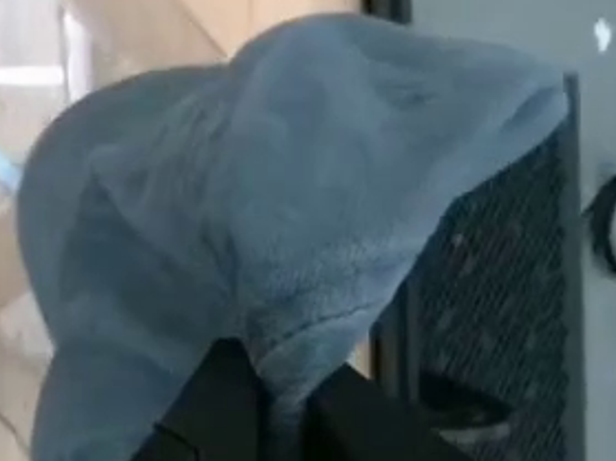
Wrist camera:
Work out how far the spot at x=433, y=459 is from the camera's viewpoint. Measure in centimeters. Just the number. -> 7
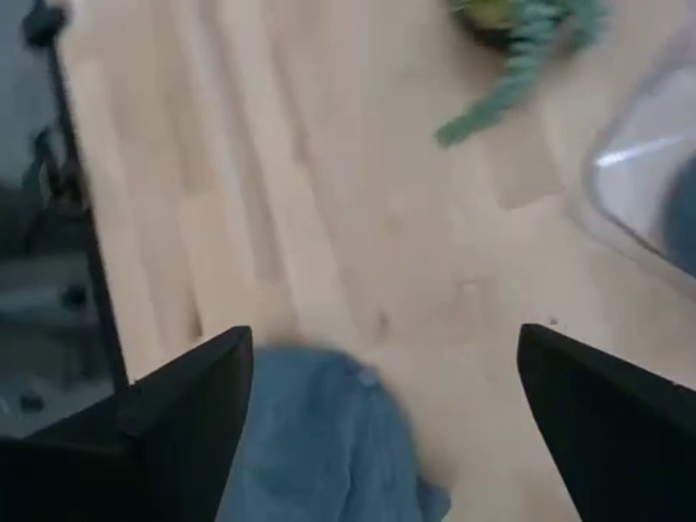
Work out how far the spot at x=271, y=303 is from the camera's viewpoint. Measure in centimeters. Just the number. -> 42
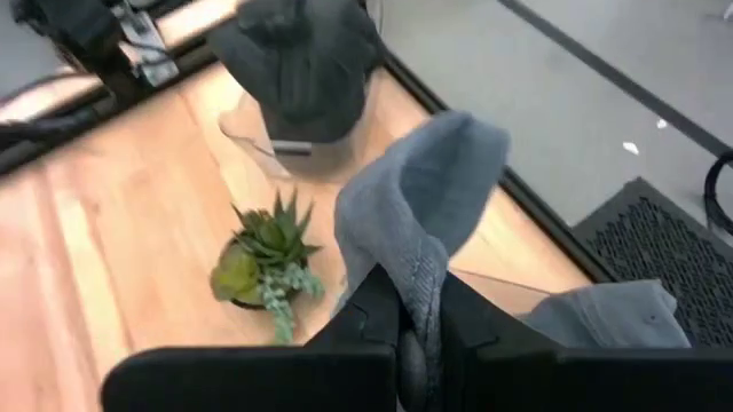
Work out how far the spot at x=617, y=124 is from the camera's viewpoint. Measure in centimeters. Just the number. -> 147
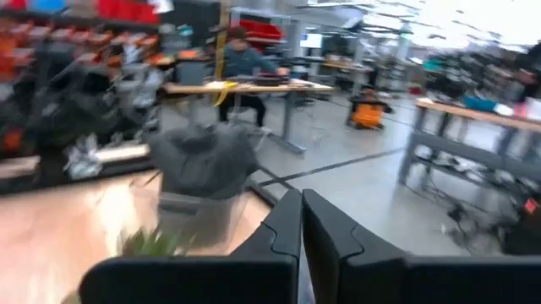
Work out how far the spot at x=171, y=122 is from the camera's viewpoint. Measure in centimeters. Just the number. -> 351
